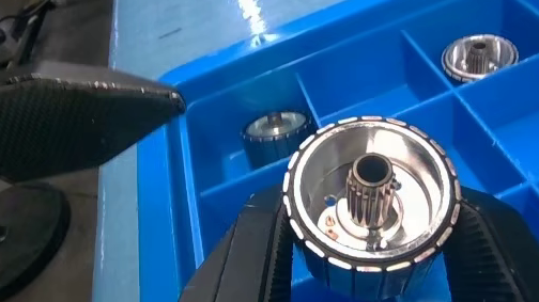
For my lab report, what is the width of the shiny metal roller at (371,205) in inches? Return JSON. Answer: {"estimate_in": 1.4}
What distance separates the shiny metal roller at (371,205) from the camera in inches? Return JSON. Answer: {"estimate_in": 3.3}
